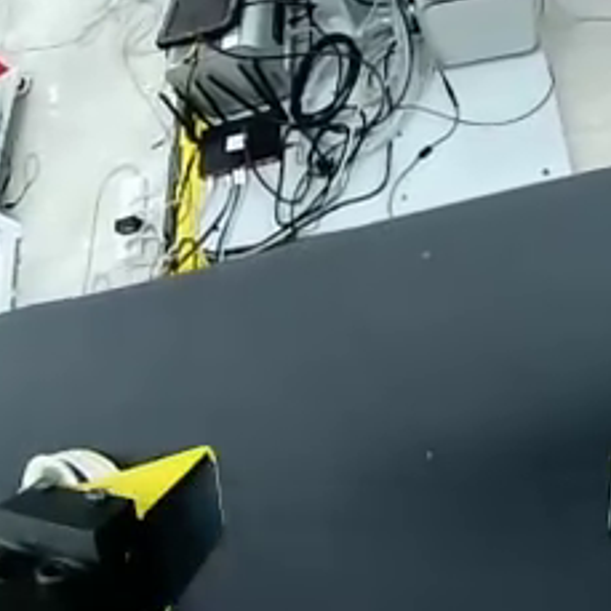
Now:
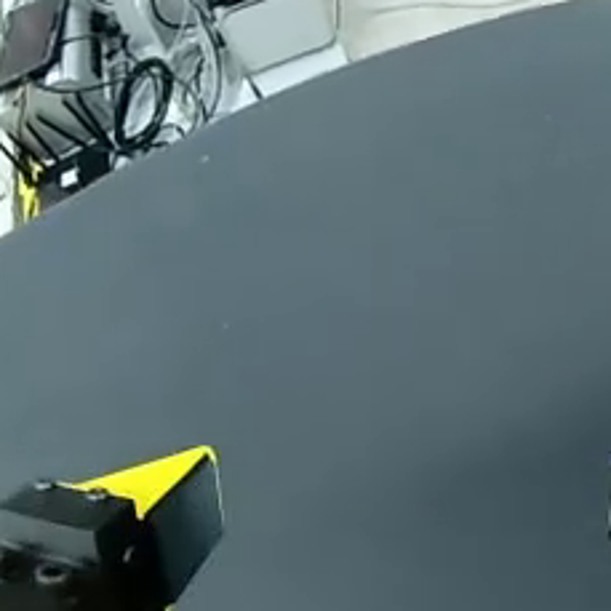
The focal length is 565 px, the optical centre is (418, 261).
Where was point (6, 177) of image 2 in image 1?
[167, 124]
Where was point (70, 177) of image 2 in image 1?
[237, 142]
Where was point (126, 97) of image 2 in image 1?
[307, 69]
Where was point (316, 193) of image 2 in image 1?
[551, 329]
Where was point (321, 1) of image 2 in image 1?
[530, 6]
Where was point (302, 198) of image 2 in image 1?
[535, 332]
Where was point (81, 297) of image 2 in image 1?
[258, 379]
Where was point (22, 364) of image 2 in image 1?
[179, 429]
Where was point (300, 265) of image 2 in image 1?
[519, 410]
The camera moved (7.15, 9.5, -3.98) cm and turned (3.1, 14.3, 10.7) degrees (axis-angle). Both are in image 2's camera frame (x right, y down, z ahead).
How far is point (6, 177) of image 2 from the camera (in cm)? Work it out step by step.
Match in image 1: (167, 124)
Lens distortion: too large to triangulate
Depth by eye: about 128.2 cm
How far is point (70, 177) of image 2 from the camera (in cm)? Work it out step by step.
Match in image 1: (237, 142)
Lens distortion: too large to triangulate
Depth by eye: about 111.3 cm
